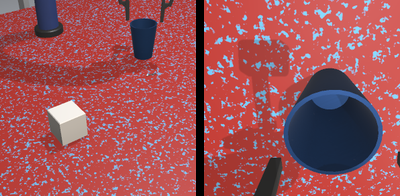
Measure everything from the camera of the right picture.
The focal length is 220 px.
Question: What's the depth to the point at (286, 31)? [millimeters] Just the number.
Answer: 215

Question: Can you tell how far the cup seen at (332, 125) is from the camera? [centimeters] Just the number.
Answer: 21.2

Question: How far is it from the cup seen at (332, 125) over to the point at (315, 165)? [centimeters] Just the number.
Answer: 5.6

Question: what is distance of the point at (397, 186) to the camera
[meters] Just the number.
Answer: 0.277

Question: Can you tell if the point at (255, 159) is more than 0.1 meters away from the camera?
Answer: Yes.

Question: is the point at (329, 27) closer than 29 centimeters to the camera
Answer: Yes.

